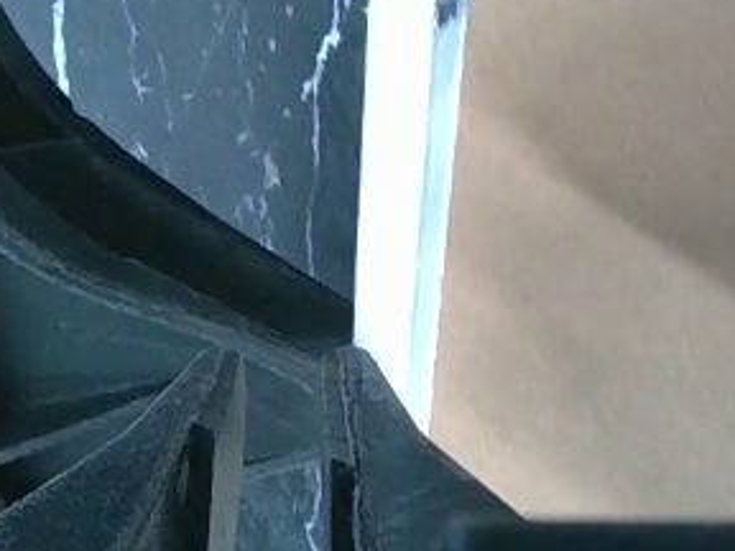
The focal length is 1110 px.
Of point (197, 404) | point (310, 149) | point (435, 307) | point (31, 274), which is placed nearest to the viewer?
point (197, 404)

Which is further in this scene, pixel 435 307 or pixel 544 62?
pixel 435 307

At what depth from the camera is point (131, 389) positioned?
20.2 cm

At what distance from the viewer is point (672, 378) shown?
0.180 m

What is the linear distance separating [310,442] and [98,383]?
0.043m

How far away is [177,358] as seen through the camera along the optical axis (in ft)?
0.655

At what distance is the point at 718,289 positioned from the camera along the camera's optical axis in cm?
16.9

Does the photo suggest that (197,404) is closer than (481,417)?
Yes

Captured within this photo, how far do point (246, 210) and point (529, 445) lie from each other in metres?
0.094

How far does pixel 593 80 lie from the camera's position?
0.171m

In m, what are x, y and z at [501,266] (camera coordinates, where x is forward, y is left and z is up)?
(0.197, -0.024, 0.002)

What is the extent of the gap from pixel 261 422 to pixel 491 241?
5.6cm

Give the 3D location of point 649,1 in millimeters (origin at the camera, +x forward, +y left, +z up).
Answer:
(160, -41, 40)

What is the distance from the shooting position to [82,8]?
28.8cm

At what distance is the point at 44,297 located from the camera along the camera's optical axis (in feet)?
0.625

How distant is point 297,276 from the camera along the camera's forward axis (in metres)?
0.231

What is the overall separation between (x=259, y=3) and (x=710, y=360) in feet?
0.394

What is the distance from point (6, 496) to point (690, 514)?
0.400 feet

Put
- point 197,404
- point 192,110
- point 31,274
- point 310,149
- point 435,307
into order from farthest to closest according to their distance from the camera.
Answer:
point 192,110 → point 310,149 → point 435,307 → point 31,274 → point 197,404

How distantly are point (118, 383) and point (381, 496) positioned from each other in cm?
11.9

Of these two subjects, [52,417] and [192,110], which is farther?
[192,110]

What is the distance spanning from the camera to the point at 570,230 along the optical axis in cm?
18.4

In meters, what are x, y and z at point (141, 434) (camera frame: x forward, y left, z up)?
(0.107, 0.022, -0.015)
